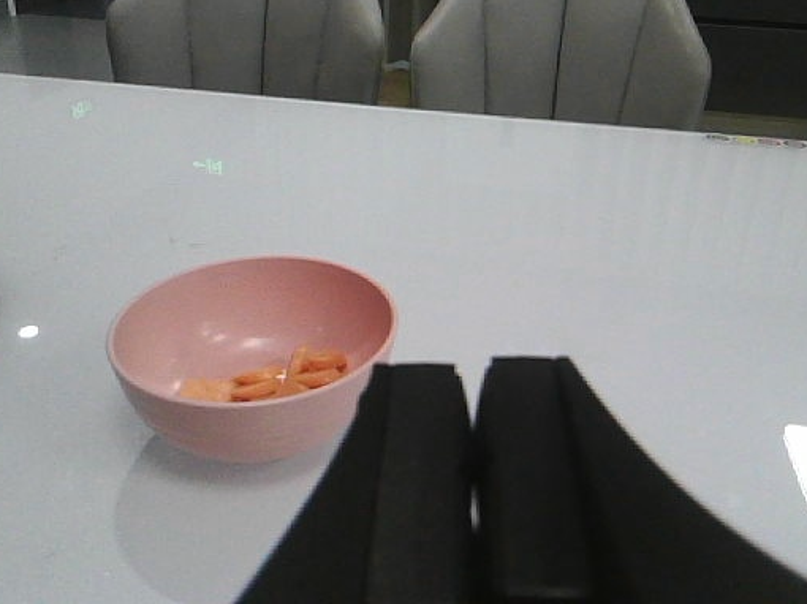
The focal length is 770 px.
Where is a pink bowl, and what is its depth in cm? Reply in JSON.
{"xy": [228, 318], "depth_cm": 42.7}
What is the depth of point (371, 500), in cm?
8.4
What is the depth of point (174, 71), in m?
1.365
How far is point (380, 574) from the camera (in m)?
0.075
